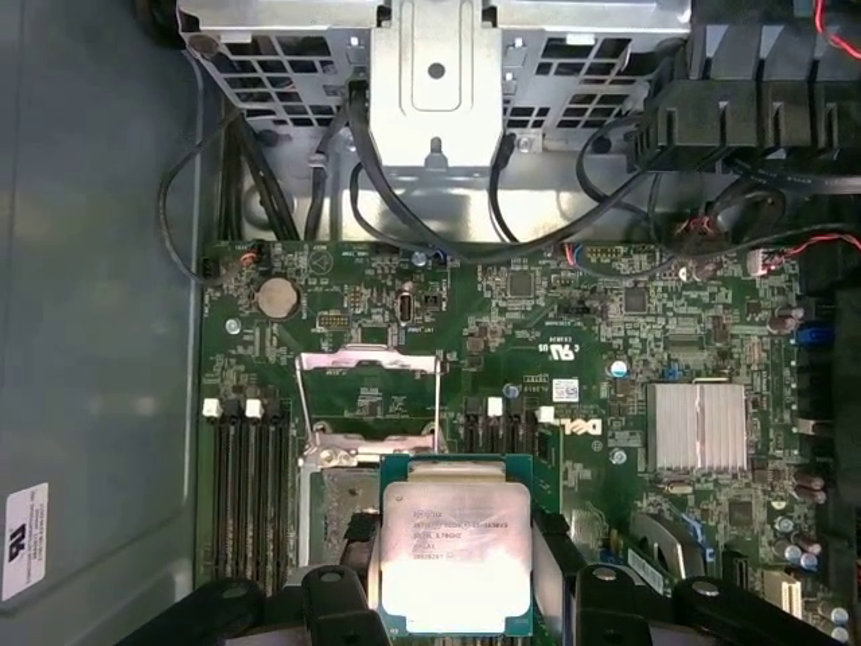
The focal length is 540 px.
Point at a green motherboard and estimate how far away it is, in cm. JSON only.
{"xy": [548, 342], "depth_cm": 26.9}
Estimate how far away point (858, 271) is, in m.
0.23
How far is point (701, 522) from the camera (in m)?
0.26
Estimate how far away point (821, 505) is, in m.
0.26
